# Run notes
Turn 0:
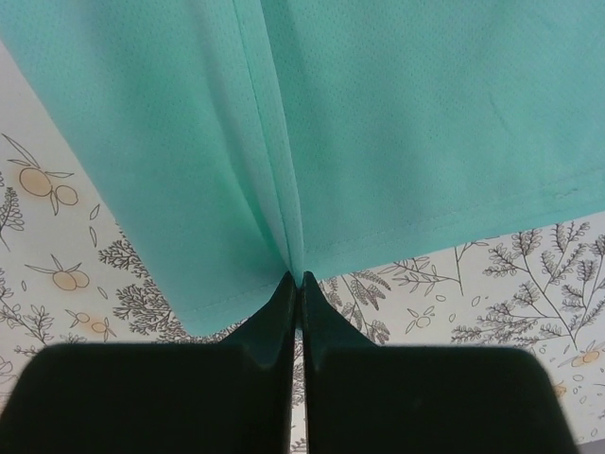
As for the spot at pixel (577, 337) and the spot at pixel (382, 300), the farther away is the spot at pixel (577, 337).
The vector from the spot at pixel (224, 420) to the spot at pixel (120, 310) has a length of 0.164 metres.
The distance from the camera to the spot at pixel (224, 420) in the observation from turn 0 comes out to 0.032 metres.
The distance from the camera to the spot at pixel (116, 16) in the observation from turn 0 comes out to 0.110 metres.
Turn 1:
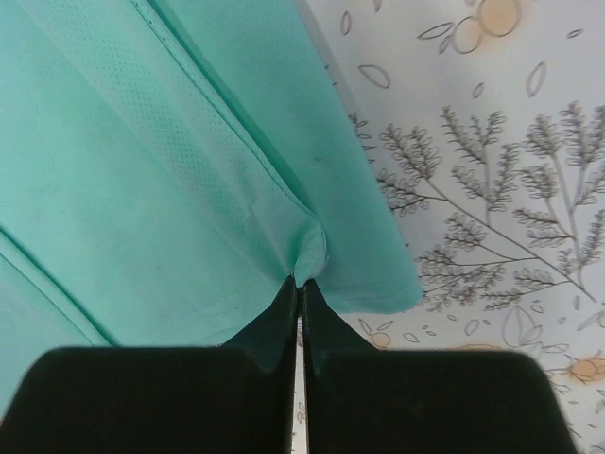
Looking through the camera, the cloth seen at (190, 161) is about 0.144 metres away.
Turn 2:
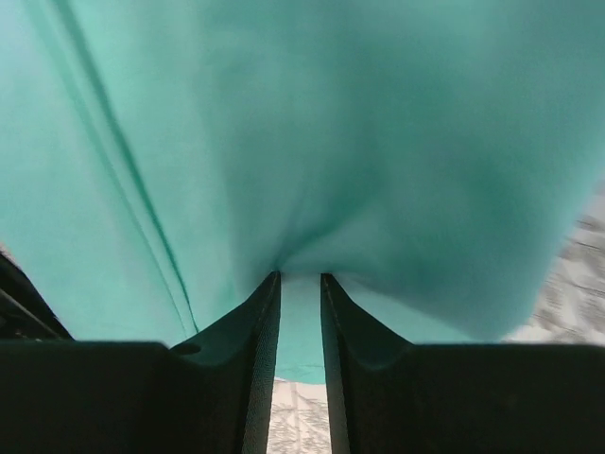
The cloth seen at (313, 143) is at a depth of 0.128 metres.
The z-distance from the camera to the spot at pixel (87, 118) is 0.141 metres.
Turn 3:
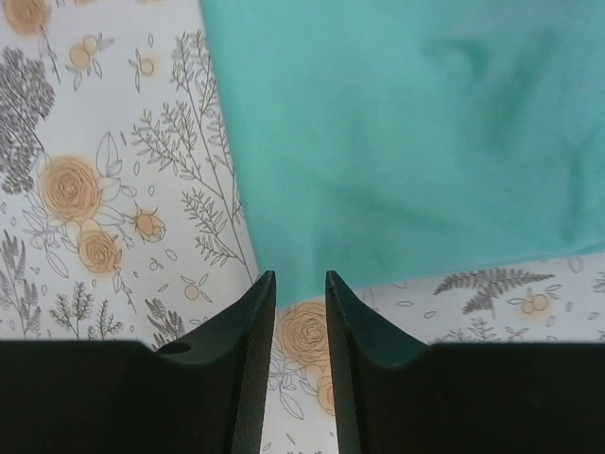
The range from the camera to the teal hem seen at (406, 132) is 0.193 metres.
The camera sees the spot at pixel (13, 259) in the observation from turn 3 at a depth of 0.238 metres.
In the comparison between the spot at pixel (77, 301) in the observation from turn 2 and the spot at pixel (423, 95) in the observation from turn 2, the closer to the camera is the spot at pixel (423, 95) in the observation from turn 2.
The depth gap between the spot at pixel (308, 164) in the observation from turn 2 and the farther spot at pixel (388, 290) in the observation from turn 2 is 0.024 metres.
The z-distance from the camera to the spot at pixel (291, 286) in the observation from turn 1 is 0.123 metres.
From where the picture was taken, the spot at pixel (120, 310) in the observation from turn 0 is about 0.174 metres away.
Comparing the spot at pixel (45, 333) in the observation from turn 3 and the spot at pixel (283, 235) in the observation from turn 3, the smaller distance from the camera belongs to the spot at pixel (283, 235) in the observation from turn 3.
